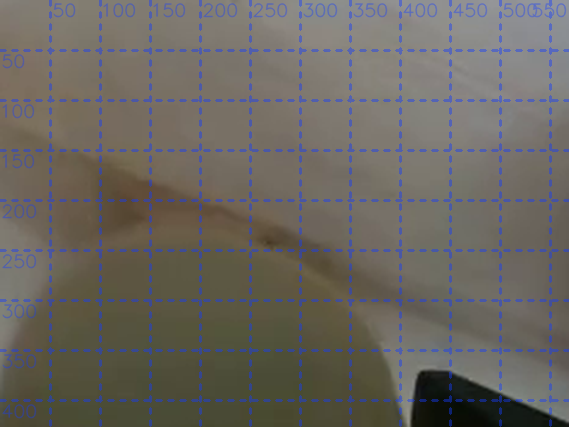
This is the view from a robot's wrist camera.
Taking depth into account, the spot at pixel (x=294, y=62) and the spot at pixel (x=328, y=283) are 32 millimetres apart.
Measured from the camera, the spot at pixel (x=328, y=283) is 115 millimetres away.
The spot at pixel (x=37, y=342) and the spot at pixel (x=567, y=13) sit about 77 millimetres from each other.
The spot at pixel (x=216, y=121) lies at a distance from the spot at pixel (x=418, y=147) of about 27 millimetres.
